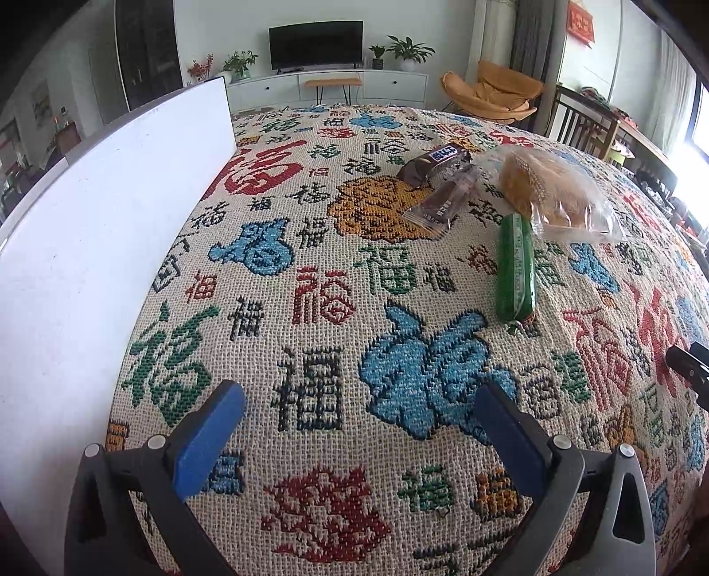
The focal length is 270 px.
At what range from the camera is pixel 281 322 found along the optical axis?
0.131m

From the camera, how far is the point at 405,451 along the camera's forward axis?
9.6cm

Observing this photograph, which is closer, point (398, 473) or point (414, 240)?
point (398, 473)

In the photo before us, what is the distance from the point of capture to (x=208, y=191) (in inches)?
8.24

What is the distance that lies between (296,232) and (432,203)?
9.1 cm

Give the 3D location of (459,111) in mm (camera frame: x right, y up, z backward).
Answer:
(739, 1425, -1548)

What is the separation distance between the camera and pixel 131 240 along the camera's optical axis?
118 mm

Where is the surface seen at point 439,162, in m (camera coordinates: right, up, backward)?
(0.069, 0.123, -0.205)

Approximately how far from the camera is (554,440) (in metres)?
0.061

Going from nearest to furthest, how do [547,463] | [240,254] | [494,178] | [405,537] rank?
[547,463]
[405,537]
[240,254]
[494,178]

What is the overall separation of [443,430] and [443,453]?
1.0 centimetres

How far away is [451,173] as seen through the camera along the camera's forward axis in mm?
204

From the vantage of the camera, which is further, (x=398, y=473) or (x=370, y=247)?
(x=370, y=247)

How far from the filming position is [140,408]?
9.8 cm

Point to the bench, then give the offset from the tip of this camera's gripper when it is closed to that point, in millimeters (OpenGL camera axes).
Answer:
(334,83), offset (-211, 1917, -1617)

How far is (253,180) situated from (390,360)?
0.660 ft

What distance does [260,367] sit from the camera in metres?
0.117

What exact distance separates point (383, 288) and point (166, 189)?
0.169 m

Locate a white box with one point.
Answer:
[88,230]
